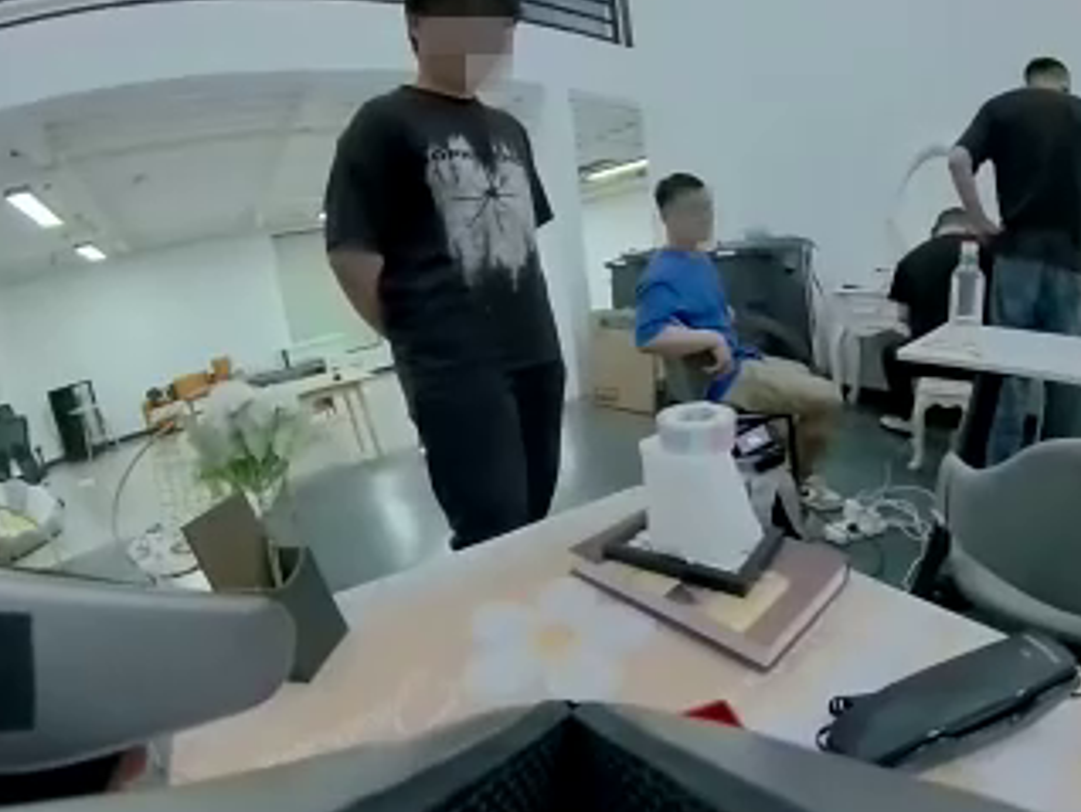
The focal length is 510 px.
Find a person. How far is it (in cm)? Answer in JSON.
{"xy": [460, 253], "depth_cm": 87.6}
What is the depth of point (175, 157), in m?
2.77
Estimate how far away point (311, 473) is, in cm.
302.0
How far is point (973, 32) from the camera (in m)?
1.88
